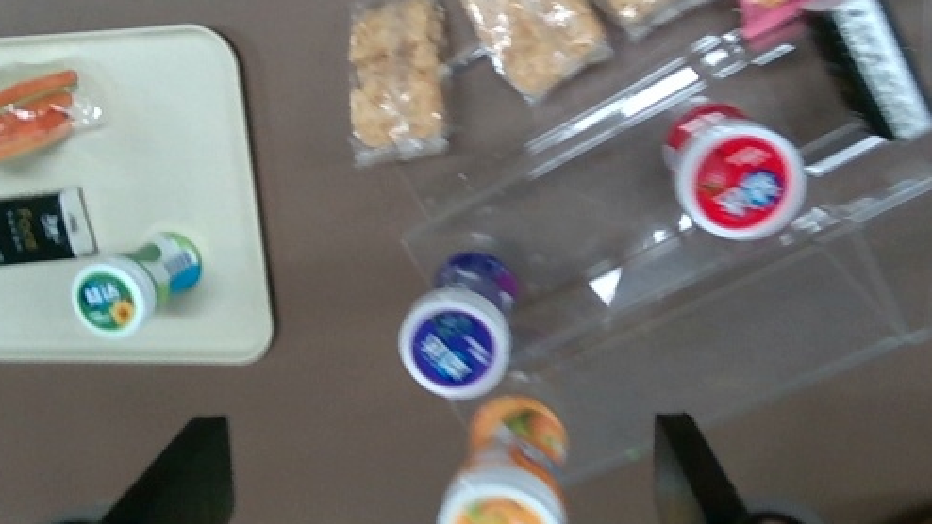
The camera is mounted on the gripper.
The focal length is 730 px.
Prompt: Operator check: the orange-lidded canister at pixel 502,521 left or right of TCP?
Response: right

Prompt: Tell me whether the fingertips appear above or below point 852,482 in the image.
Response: above

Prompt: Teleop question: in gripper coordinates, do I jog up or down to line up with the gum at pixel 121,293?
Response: down

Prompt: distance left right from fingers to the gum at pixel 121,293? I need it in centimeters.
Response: 24.7 centimetres left

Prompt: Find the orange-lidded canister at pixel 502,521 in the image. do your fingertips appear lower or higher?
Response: higher

